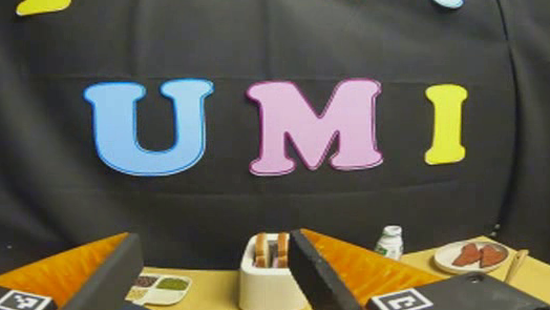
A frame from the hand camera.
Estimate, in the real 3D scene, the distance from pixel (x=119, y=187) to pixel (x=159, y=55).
~40.9 cm
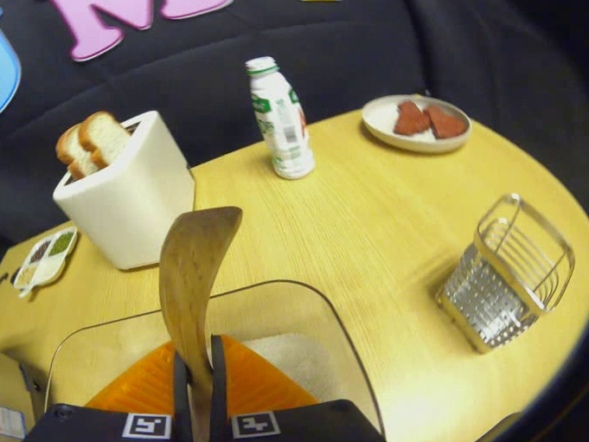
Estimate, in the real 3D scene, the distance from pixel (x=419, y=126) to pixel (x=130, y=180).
~45.6 cm
